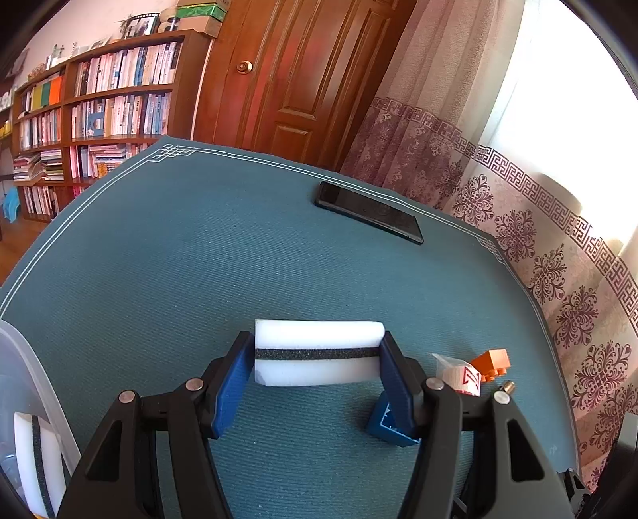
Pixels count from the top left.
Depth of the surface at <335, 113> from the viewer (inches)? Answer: 38.8
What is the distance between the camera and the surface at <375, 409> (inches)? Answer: 5.4
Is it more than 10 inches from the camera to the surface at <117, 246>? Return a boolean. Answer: false
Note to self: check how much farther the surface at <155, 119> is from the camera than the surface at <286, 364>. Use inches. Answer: 26.7
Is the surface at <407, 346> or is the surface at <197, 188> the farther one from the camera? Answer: surface at <197, 188>
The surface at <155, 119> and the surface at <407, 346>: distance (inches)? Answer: 49.2
